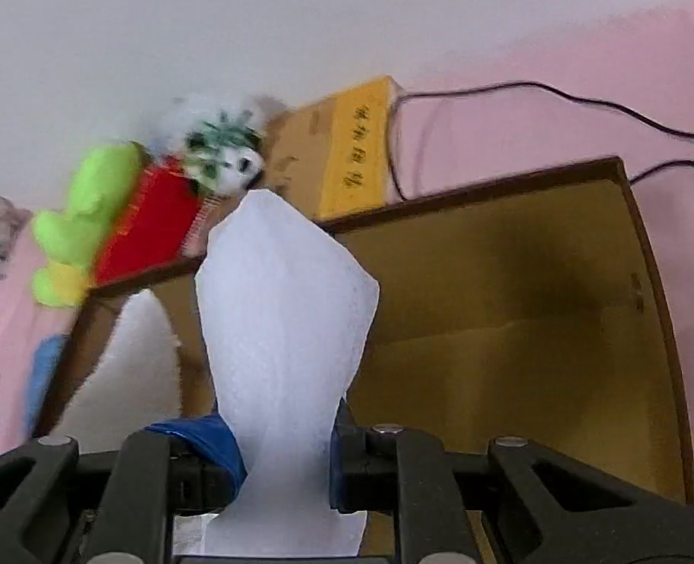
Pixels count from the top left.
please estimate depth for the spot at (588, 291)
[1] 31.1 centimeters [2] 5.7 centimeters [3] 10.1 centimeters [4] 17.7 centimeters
1
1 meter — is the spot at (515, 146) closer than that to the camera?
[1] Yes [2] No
1
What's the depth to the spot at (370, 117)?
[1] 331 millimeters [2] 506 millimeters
2
